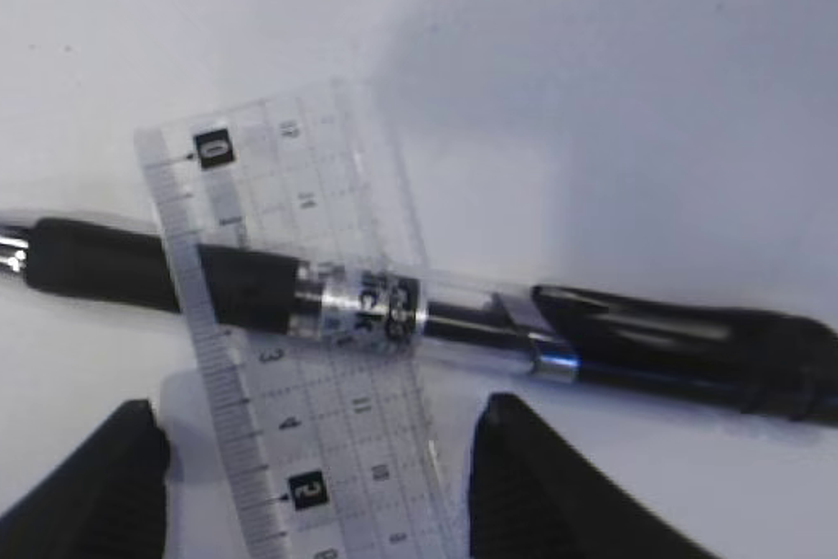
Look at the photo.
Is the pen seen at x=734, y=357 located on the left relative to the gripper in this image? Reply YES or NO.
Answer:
NO
